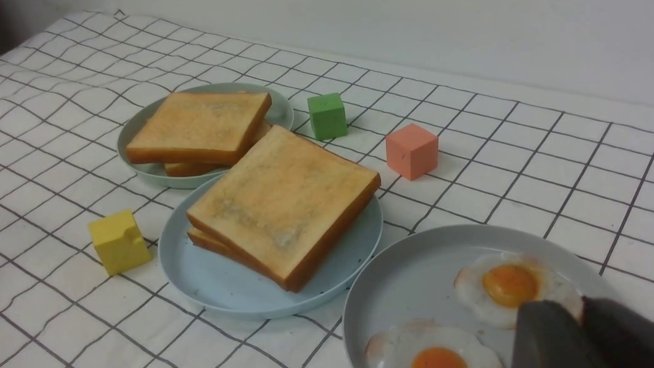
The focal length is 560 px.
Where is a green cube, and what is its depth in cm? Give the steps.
Position in the image: (327, 108)
Edges: (324, 95), (331, 137)
Apparent span = √((331 - 324)² + (137 - 95)²) = 43 px
Physical span ≈ 4.5 cm
Depth = focal length · physical span / apparent span = 560 · 4.5 / 43 = 58.6 cm
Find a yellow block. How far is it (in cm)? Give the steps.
Position in the image: (119, 243)
Edges: (108, 216), (129, 268)
Apparent span = √((129 - 108)² + (268 - 216)²) = 56 px
Physical span ≈ 4.8 cm
Depth = focal length · physical span / apparent span = 560 · 4.8 / 56 = 48.0 cm
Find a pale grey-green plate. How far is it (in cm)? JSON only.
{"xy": [155, 170], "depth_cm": 57.3}
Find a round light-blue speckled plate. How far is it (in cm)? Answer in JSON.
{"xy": [219, 284], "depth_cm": 45.3}
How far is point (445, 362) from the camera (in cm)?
36.3
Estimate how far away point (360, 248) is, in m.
0.466
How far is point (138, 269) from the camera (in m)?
0.477
